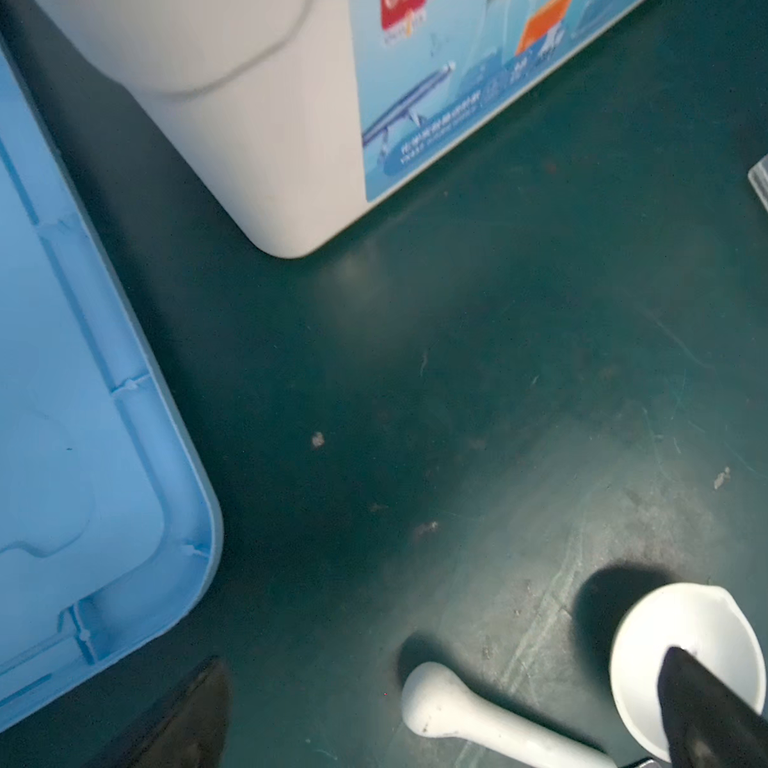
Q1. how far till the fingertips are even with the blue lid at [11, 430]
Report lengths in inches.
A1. 3.7 inches.

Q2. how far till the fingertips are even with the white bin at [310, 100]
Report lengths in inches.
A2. 3.0 inches.

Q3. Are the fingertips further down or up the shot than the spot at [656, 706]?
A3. In the shot, the fingertips appear further up.

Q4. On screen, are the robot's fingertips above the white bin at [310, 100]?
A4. No.

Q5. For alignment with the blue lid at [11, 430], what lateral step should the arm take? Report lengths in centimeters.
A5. From here, 16.9 centimeters to the left.

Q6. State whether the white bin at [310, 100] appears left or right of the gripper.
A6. left

